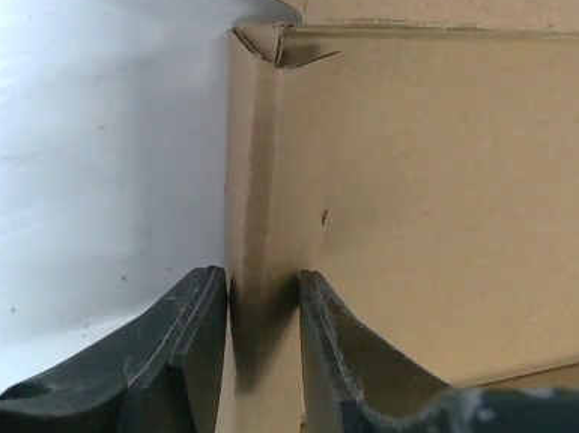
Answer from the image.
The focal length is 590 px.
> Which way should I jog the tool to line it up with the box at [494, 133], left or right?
right
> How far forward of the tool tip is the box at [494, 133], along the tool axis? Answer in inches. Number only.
1.7
